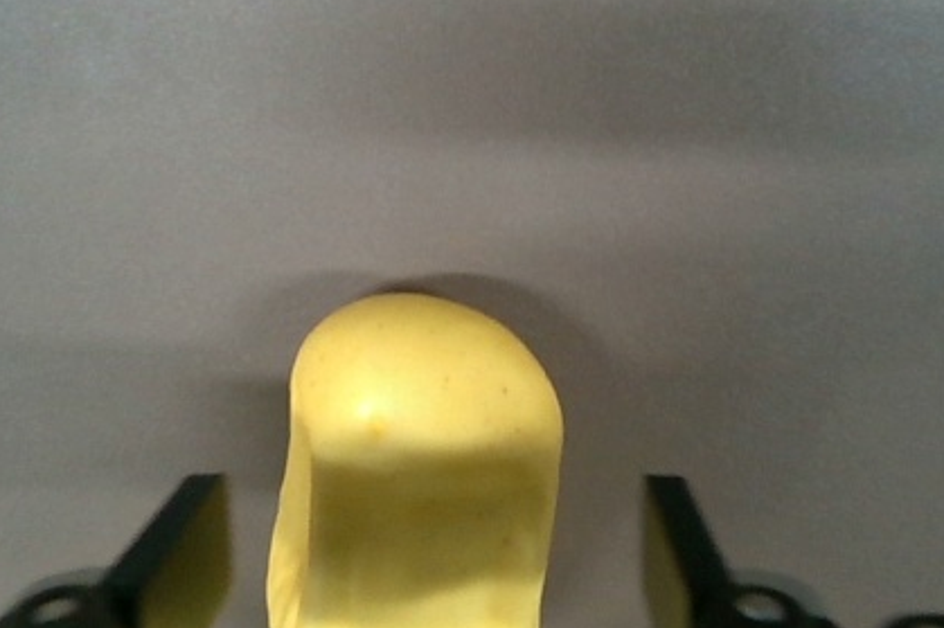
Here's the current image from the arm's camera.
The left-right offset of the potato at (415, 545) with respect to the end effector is 3 millimeters to the left.
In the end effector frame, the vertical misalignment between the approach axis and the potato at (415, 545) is 5 millimeters up.
